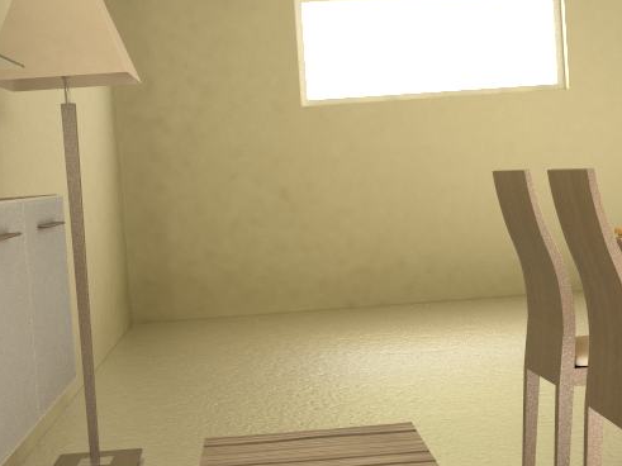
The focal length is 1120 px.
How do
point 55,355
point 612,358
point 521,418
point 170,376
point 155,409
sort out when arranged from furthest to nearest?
point 170,376 → point 155,409 → point 521,418 → point 55,355 → point 612,358

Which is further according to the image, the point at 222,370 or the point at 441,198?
the point at 441,198

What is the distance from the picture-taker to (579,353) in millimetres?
3272

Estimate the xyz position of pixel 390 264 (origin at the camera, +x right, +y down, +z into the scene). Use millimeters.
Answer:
(600, 233, 8468)

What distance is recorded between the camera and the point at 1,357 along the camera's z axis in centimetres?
248

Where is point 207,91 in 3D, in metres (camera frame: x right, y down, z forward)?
(-0.77, -1.05, 8.33)

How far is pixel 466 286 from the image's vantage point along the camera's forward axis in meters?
8.50

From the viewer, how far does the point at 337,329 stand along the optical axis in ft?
24.2

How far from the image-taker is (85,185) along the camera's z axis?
6485 millimetres

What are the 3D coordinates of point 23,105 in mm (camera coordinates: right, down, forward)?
(-1244, -551, 4835)

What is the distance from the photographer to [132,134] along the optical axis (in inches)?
327

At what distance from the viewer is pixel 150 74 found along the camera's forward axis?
8.29 metres

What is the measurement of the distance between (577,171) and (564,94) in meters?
5.98

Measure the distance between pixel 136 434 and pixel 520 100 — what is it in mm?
4762

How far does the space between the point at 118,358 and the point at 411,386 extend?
2179 millimetres

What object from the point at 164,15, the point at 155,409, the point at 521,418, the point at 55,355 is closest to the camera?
the point at 55,355

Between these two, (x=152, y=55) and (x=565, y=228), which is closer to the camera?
(x=565, y=228)

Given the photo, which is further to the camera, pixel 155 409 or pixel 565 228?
pixel 155 409

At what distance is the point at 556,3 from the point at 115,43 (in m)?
5.40

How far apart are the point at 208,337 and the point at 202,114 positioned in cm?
181

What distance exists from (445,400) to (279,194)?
3.65 metres

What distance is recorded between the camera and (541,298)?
3.41m

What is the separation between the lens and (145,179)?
328 inches
